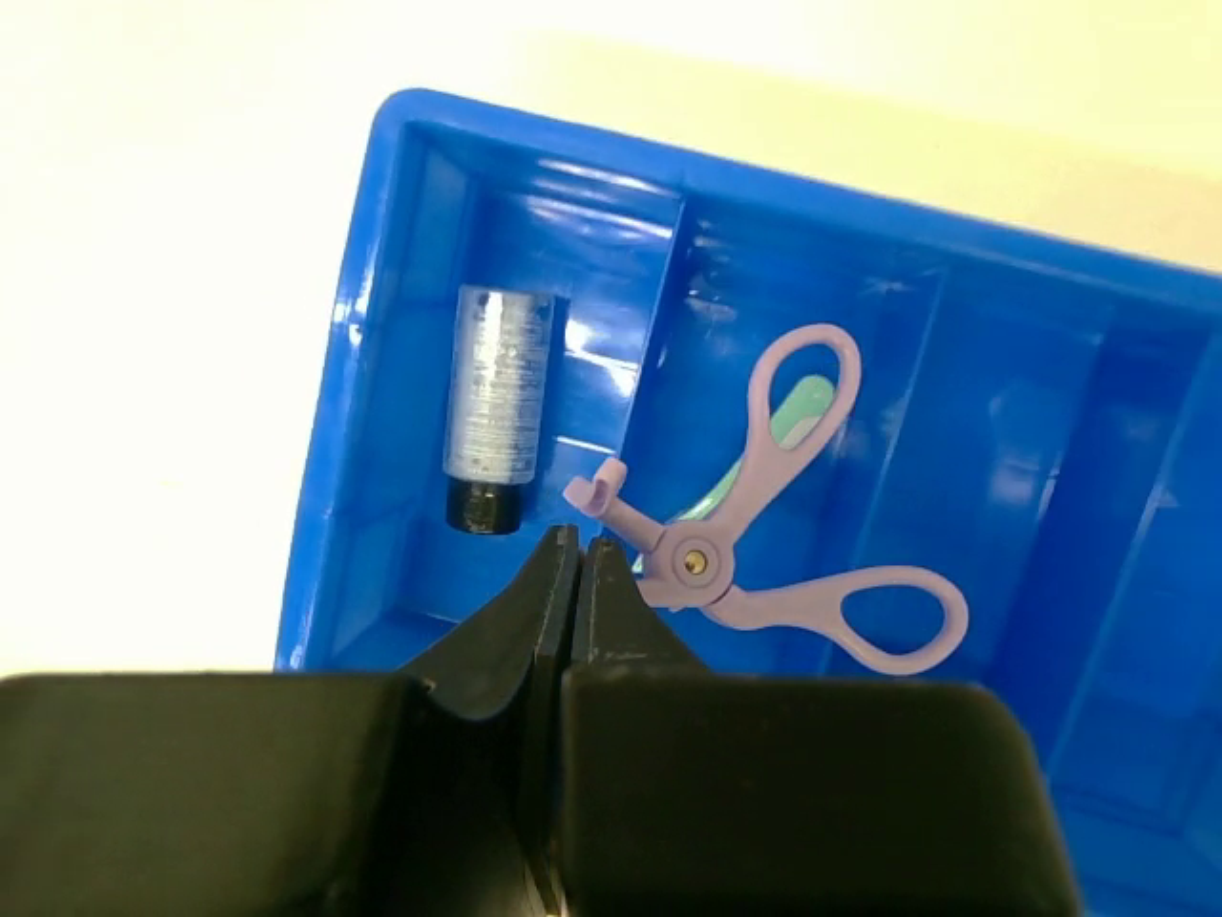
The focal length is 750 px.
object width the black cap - 0.7 inches
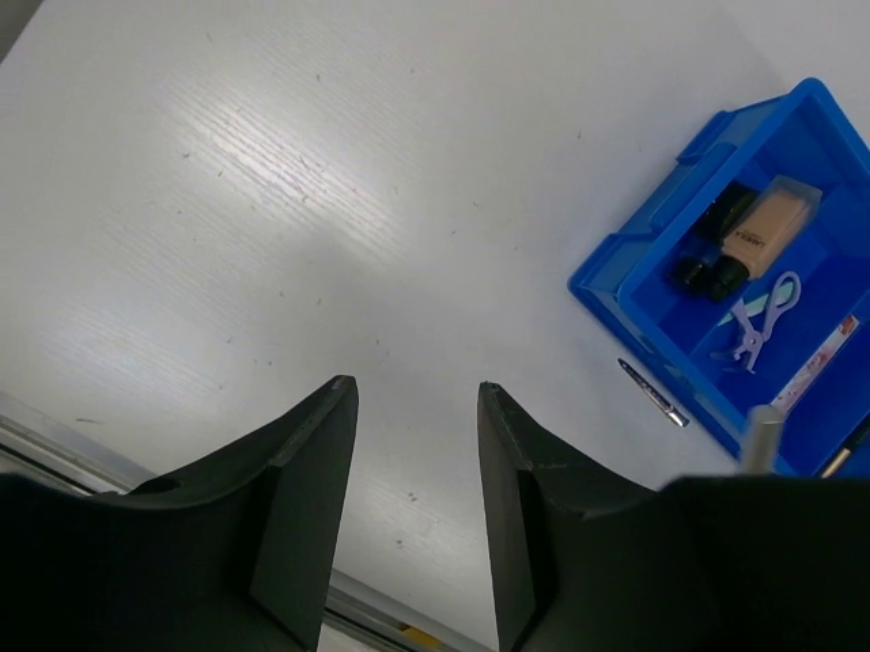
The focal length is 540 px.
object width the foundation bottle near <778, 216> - 1.3 inches
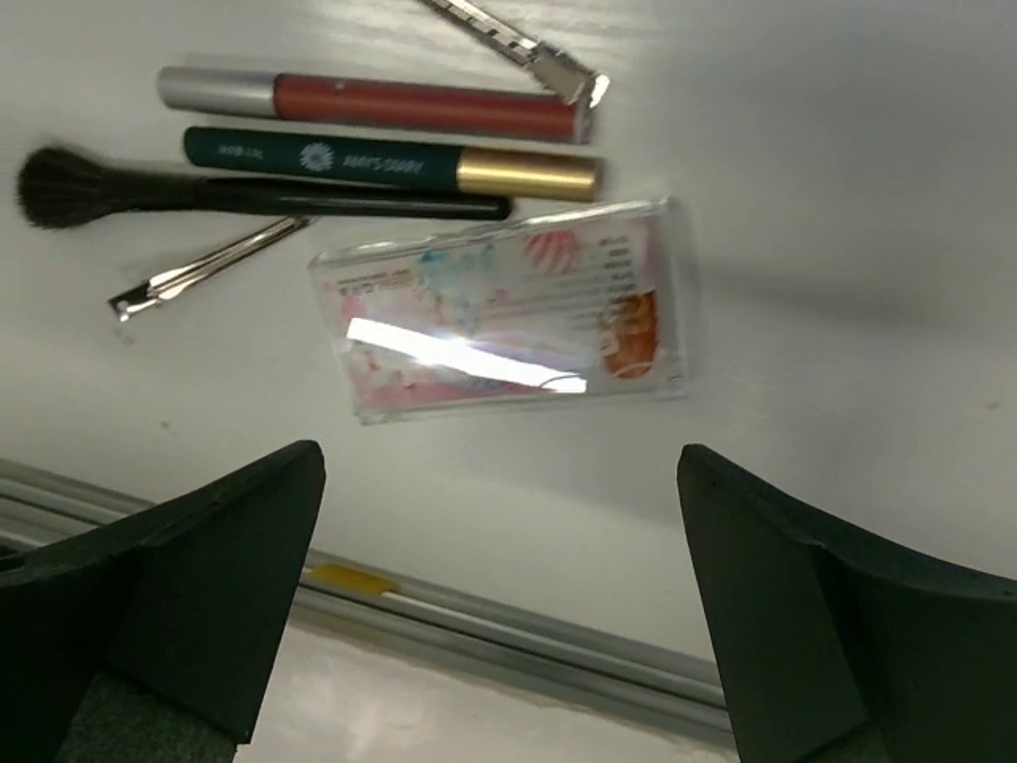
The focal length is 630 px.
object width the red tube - 0.5 inches
